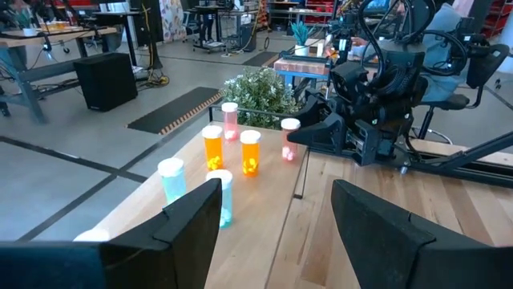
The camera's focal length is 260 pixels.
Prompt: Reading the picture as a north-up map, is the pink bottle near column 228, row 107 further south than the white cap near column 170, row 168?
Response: No

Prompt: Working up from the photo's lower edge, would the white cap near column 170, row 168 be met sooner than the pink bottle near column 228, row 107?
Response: Yes

